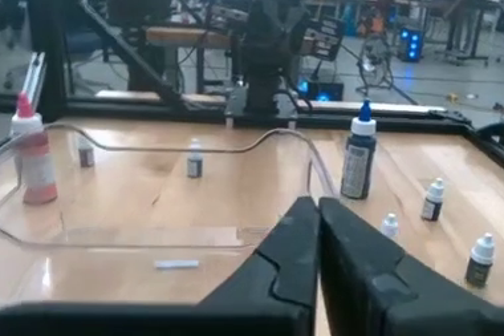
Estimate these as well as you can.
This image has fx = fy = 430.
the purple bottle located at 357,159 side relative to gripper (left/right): Right.
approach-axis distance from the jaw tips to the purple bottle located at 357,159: 369 millimeters.
